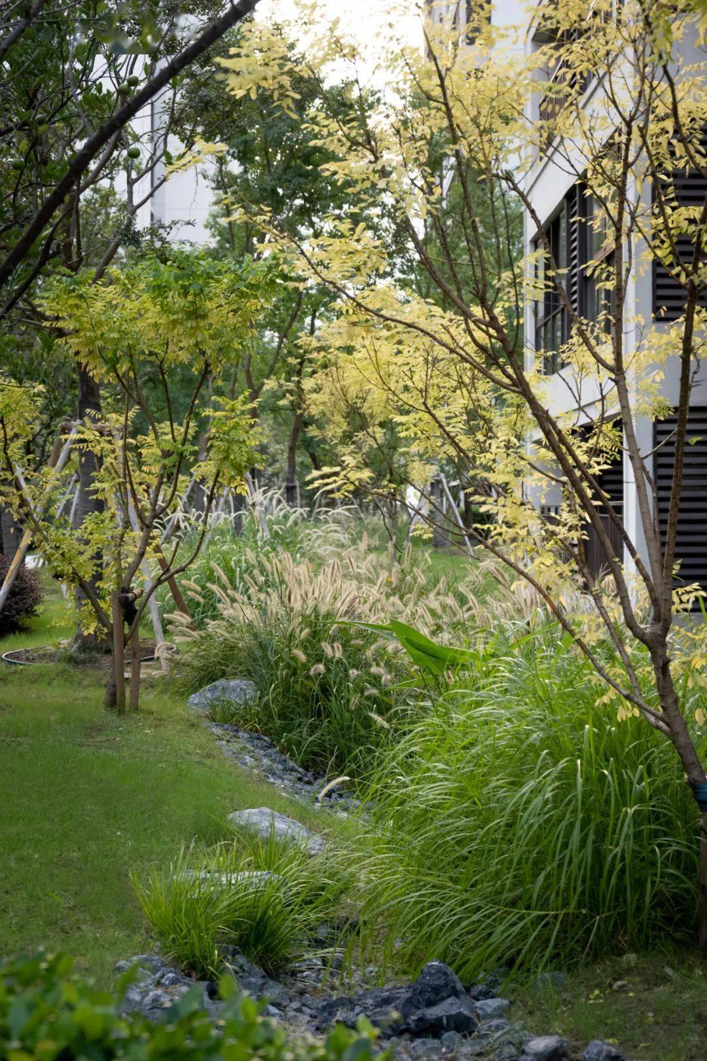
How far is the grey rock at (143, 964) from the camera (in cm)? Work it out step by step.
Edge pixels: (115, 963), (165, 965)
Physical size ≈ 18.8 cm
Apparent size = √((165 - 115)² + (965 - 963)²) = 50 px
Focal length ≈ 1020 px
Distance from the camera = focal length × physical size / apparent size = 1020 × 18.8 / 50 = 383.5 cm
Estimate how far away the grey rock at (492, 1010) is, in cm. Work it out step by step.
Edge pixels: (475, 1010), (510, 1004)
Physical size ≈ 12.8 cm
Apparent size = √((510 - 475)² + (1010 - 1004)²) = 36 px
Distance from the camera = focal length × physical size / apparent size = 1020 × 12.8 / 36 = 362.7 cm
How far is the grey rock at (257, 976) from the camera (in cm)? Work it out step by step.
Edge pixels: (221, 950), (288, 1003)
Physical size ≈ 33.8 cm
Apparent size = √((288 - 221)² + (1003 - 950)²) = 85 px
Distance from the camera = focal length × physical size / apparent size = 1020 × 33.8 / 85 = 405.6 cm
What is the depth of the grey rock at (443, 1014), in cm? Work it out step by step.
Edge pixels: (401, 1029), (477, 1022)
Physical size ≈ 27.3 cm
Apparent size = √((477 - 401)² + (1029 - 1022)²) = 76 px
Distance from the camera = focal length × physical size / apparent size = 1020 × 27.3 / 76 = 366.4 cm
